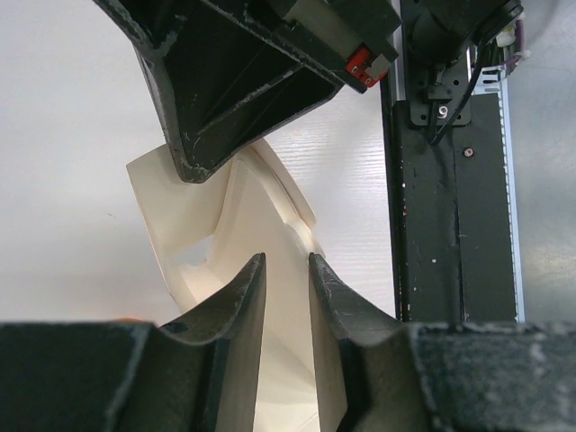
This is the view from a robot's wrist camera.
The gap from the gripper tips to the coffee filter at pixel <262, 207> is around 3.4 centimeters.
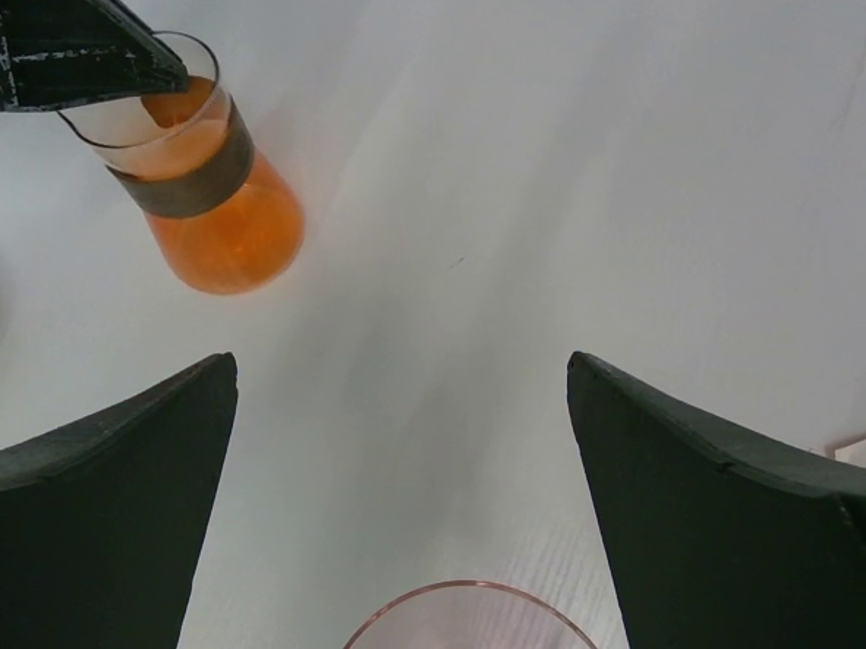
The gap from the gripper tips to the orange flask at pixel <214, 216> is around 18.0 centimeters.
